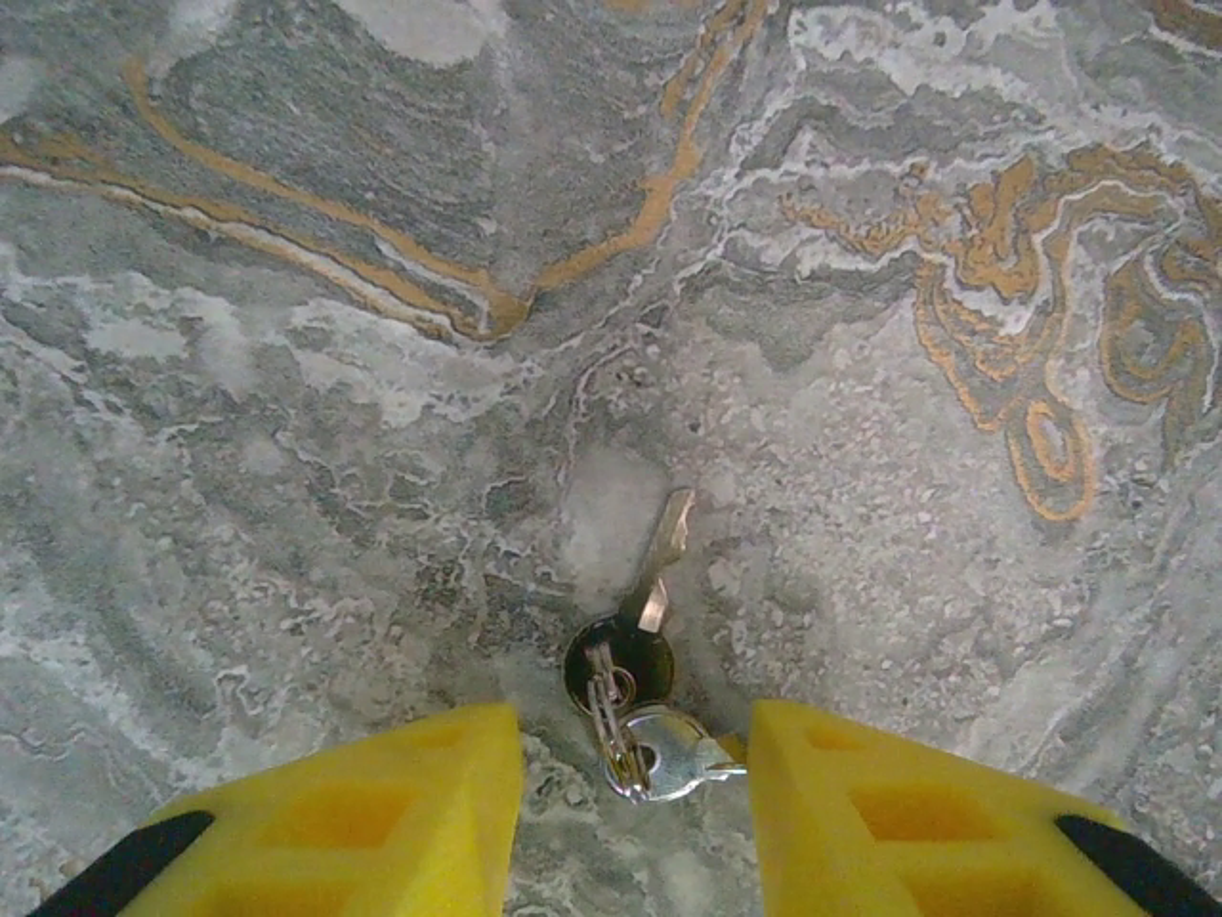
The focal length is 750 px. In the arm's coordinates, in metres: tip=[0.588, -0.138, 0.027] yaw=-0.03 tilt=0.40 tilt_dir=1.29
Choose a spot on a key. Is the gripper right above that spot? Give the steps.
Key: at (684, 755)
Where the gripper would land: (629, 736)
Error right in the image ~ 0.007 m
Error up in the image ~ -0.004 m
Image right, in the arm's axes = (cos(yaw), sin(yaw)) = (cos(-0.03), sin(-0.03)) = (1.000, -0.030)
Image up, in the arm's axes = (-sin(yaw), cos(yaw)) = (0.030, 1.000)
Move = error right * image right + error up * image up = 0.007 * (1.000, -0.030) + (-0.004) * (0.030, 1.000) = (0.007, -0.004) m
Goal = tip + move = (0.588, -0.138) + (0.007, -0.004) = (0.595, -0.142) m
Distance to move = sqrt(0.007**2 + (-0.004)**2) = 0.008 m
Lined up (within 0.02 m)? 0.008 < 0.02, so yes
